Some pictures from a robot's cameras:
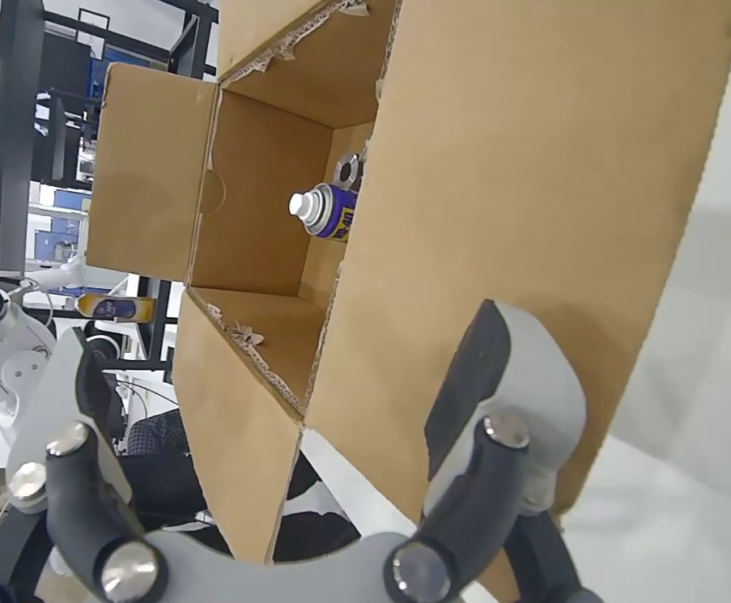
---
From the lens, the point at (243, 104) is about forty-one centimetres away.
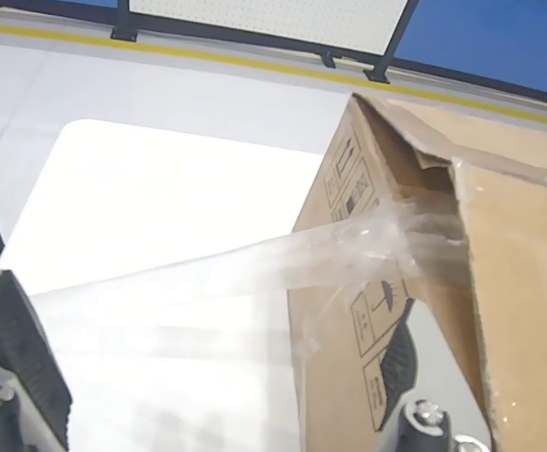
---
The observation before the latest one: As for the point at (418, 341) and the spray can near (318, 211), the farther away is the spray can near (318, 211).
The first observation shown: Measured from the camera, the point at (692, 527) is twenty-two centimetres away.
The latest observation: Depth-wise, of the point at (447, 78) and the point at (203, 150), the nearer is the point at (203, 150).
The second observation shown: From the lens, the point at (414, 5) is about two hundred thirty-three centimetres away.
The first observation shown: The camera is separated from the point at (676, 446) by twenty-three centimetres.
